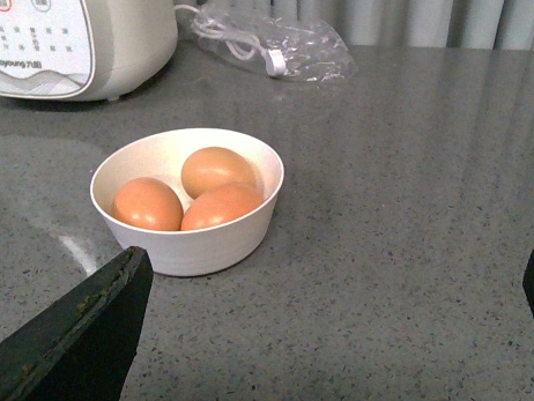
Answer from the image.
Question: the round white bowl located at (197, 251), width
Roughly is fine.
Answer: 11 centimetres.

